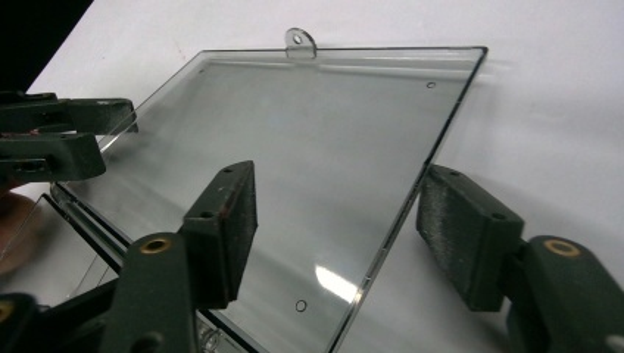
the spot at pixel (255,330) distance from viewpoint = 4.4 in
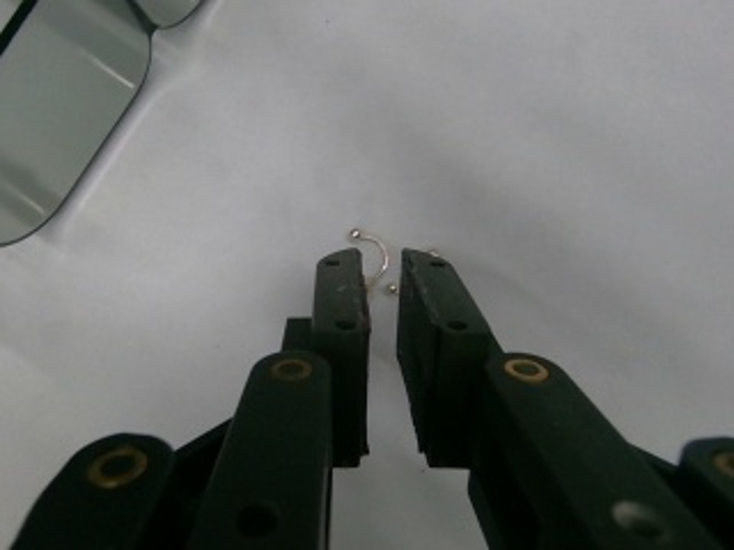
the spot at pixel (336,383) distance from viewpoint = 3.0 in
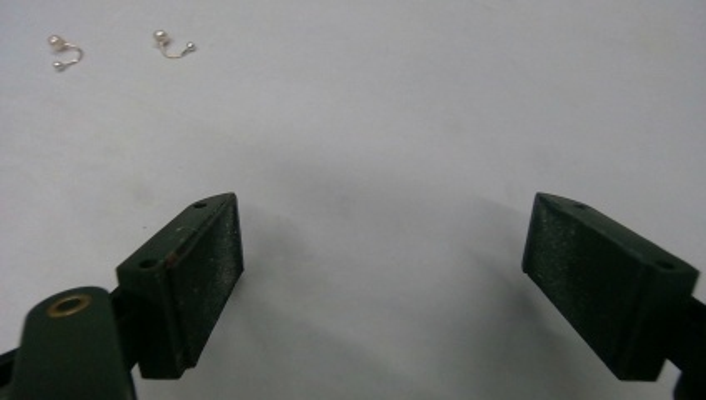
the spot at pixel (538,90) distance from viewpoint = 5.8 in
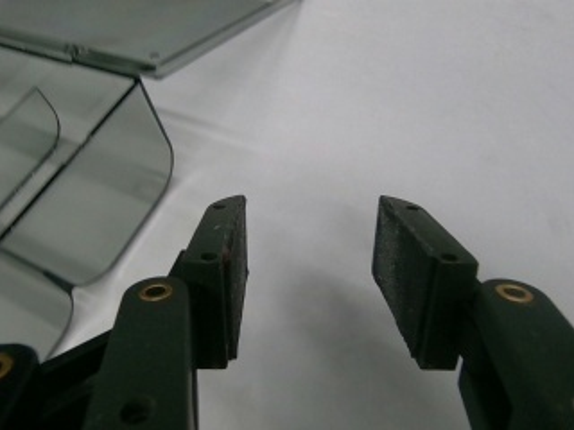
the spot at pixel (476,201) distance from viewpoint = 5.4 in
